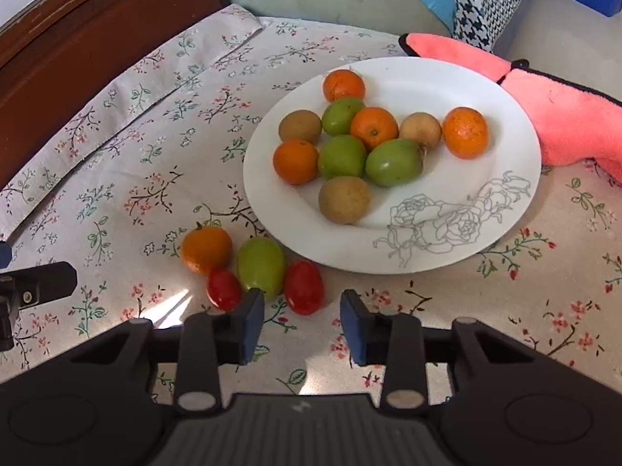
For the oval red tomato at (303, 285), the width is two centimetres.
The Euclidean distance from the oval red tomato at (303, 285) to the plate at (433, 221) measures eight centimetres.
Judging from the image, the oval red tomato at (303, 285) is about three centimetres long.
